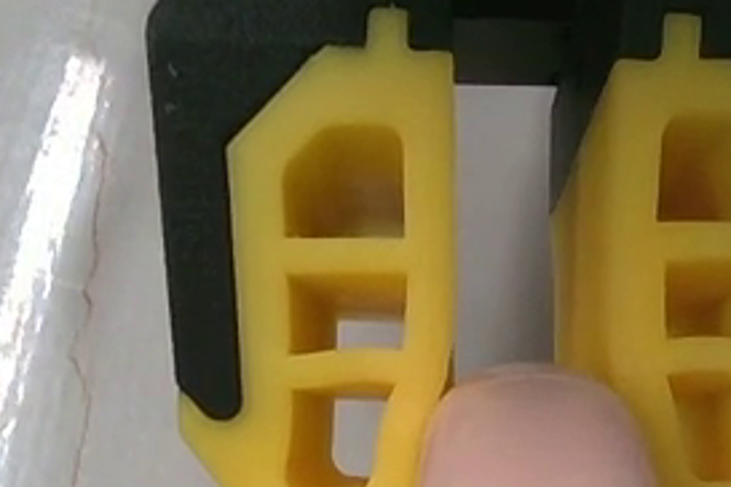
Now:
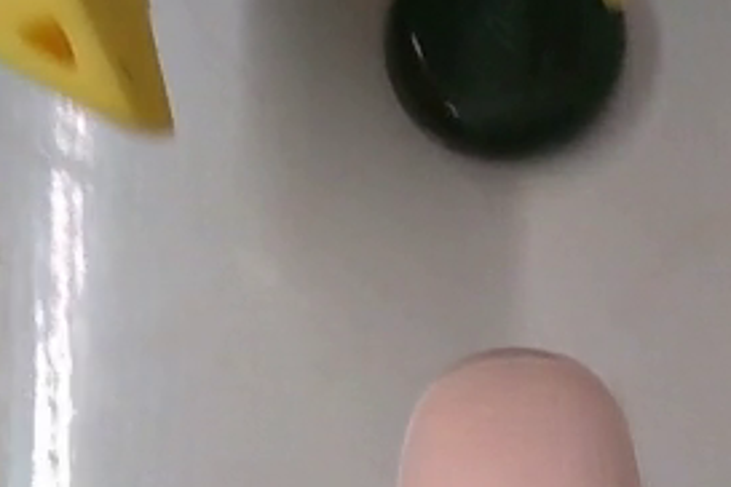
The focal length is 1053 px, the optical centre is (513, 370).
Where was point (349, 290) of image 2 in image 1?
out of view
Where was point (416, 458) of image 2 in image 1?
moved
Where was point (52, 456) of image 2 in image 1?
out of view
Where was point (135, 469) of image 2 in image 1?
out of view
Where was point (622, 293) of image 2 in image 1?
out of view
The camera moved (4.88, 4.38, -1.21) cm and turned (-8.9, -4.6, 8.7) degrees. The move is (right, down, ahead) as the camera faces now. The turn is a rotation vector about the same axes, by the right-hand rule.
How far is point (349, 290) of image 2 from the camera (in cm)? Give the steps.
In image 1: out of view, so can't triangulate
Depth ≈ 22.1 cm
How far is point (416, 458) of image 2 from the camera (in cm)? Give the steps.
In image 1: it moved, so can't triangulate
Depth ≈ 8.5 cm
